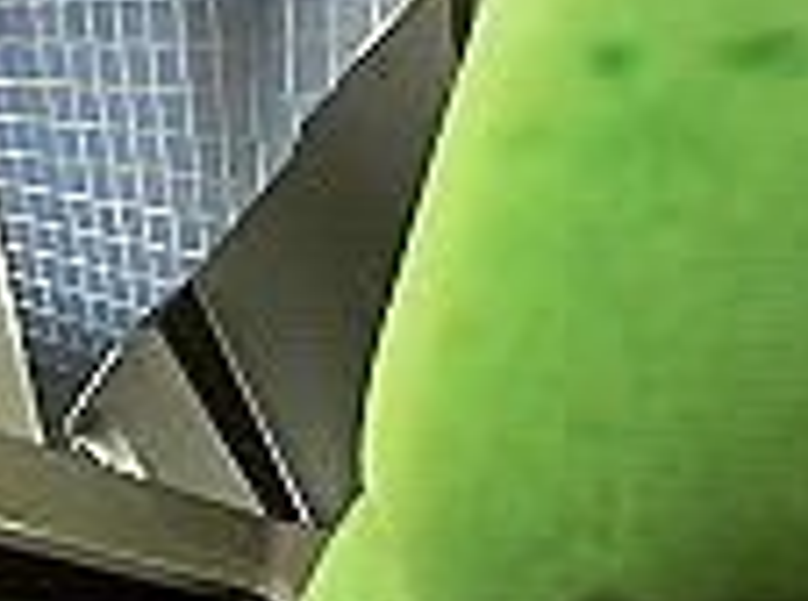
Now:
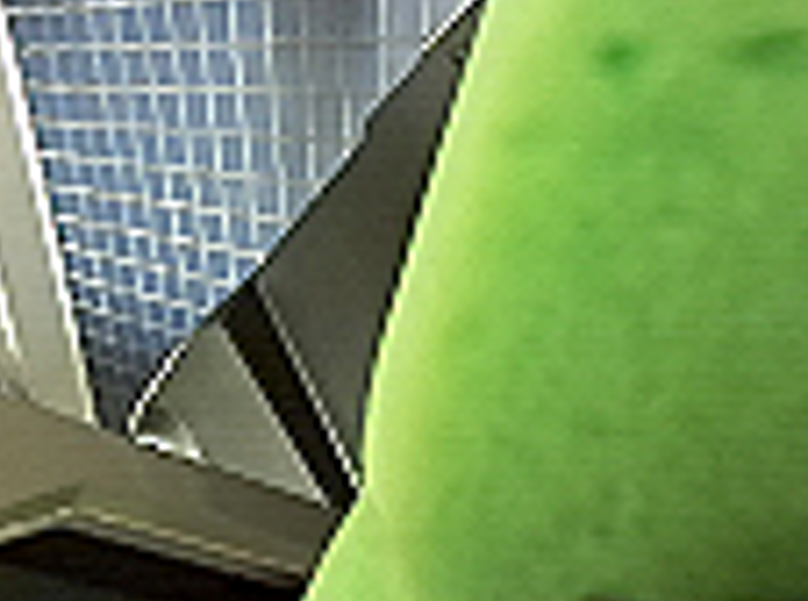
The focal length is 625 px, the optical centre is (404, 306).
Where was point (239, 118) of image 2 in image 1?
[189, 119]
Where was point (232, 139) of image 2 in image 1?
[182, 139]
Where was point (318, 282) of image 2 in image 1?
[255, 283]
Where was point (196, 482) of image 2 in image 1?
[106, 479]
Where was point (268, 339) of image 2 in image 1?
[204, 340]
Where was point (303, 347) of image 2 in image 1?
[238, 347]
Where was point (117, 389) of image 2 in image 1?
[59, 390]
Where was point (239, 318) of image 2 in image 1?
[175, 318]
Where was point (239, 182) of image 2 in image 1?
[188, 182]
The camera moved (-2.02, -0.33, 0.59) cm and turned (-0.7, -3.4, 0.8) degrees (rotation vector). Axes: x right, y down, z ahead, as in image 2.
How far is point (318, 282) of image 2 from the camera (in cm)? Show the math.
Match in image 1: (255, 283)
Lens distortion: small
With the camera's turn undone = (255, 283) rotated by (0.7, 3.4, -0.8) degrees = (293, 277)
Parallax in x = 293 - 318 = -25 px
Pixels from centre = 293 - 404 = -111 px
Depth = (focal length * move right - pixels from centre * move ahead) / parallax = (625 * (-2.02) - (-111) * 0.59) / (-25) = (-1262.5 - (-65.49)) / (-25) = -1197.01 / (-25) = 47.9 cm
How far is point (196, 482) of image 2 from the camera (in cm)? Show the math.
Match in image 1: (106, 479)
Lens distortion: small
With the camera's turn undone = (106, 479) rotated by (0.7, 3.4, -0.8) degrees = (153, 470)
Parallax in x = 153 - 196 = -43 px
Pixels from centre = 153 - 404 = -251 px
Depth = (focal length * move right - pixels from centre * move ahead) / parallax = (625 * (-2.02) - (-251) * 0.59) / (-43) = (-1262.5 - (-148.09)) / (-43) = -1114.41 / (-43) = 25.9 cm
